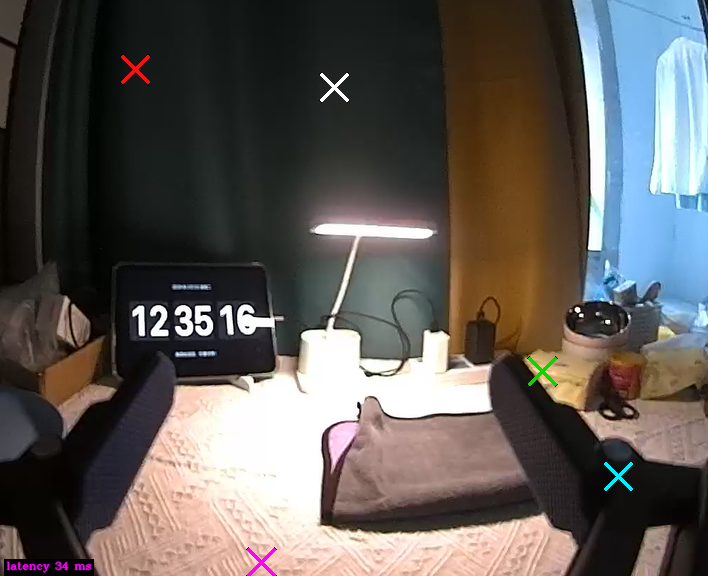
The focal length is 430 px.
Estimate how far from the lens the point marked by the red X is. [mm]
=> 571 mm
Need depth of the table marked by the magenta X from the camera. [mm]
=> 289 mm
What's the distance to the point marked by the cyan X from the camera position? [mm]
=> 65 mm
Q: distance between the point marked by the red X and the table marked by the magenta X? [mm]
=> 705 mm
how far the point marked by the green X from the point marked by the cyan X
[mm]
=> 572 mm
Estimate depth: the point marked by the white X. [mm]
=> 617 mm
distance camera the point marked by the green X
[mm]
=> 582 mm
